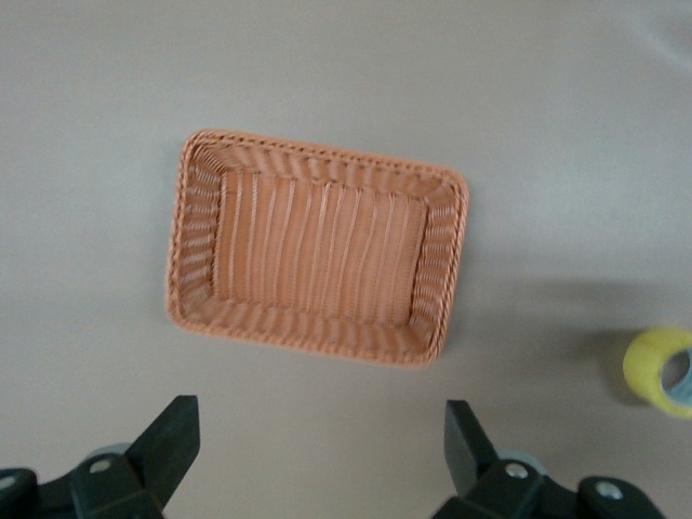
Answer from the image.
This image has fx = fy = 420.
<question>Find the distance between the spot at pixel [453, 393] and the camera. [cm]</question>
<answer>58.6 centimeters</answer>
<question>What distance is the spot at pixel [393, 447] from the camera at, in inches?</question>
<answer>23.4 inches</answer>
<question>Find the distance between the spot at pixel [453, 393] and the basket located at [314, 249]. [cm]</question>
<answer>28.0 centimeters</answer>
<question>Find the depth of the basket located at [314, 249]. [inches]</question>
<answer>21.9 inches</answer>
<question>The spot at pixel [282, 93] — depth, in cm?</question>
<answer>54.2 centimeters</answer>
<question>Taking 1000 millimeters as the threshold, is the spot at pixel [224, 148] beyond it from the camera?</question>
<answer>No</answer>
